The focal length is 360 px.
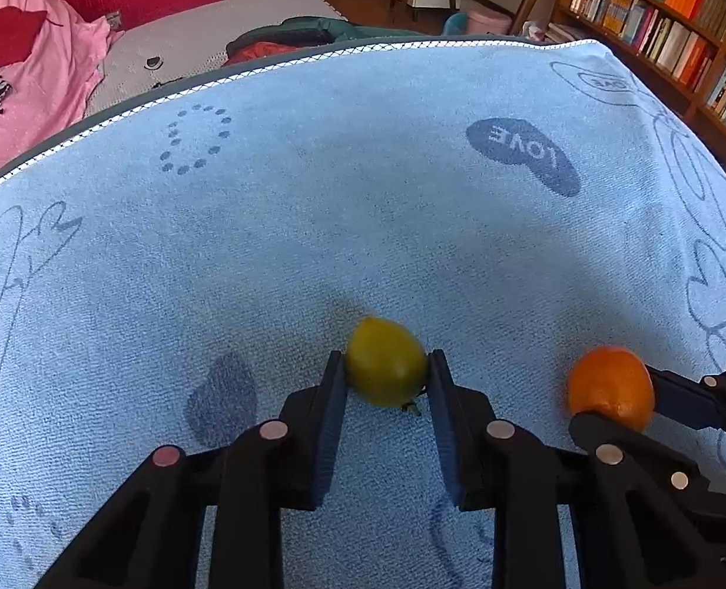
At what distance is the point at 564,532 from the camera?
4.23 inches

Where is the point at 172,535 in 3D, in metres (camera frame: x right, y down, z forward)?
(-0.037, 0.047, 0.051)

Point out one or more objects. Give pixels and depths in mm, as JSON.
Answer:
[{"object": "light blue towel", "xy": [332, 210], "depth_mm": 170}, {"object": "yellow-green lemon", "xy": [385, 360], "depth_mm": 111}]

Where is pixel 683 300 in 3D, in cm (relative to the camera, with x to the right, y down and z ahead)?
(18.9, 0.8, 15.3)

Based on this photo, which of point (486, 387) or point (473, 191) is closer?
point (486, 387)

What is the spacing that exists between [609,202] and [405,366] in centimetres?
17.4

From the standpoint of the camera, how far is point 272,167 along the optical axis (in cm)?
18.3

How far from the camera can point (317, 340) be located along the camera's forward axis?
0.457 feet

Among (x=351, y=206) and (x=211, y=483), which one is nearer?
(x=211, y=483)

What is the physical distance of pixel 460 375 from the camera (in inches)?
5.35

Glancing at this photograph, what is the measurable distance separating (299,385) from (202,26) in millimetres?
1643

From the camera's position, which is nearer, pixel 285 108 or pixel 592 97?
pixel 285 108

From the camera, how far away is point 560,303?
15.2 centimetres

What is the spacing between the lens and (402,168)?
0.611 ft

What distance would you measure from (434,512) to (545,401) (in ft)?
0.207

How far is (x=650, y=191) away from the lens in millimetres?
187

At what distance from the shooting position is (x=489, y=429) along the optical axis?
0.079 m

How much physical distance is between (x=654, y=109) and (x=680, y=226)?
0.633 feet
